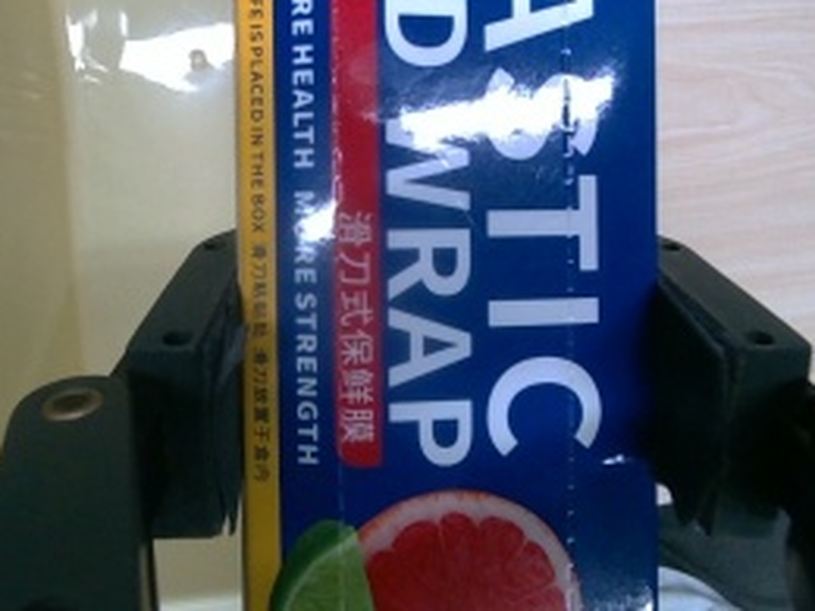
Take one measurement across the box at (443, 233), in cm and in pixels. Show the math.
Real span ~ 5.3 cm
Endpoints: (239, 233), (653, 233)
Span in the image = 653 - 239 = 414 px
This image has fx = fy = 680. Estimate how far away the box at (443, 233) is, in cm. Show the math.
Distance = focal length * real span / span in the image = 680 * 5.3 / 414 = 8.7 cm
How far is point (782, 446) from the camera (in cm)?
7.3
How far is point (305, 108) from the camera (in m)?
0.084
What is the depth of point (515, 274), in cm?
8.5
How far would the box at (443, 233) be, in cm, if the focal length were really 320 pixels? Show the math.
Distance = focal length * real span / span in the image = 320 * 5.3 / 414 = 4.1 cm
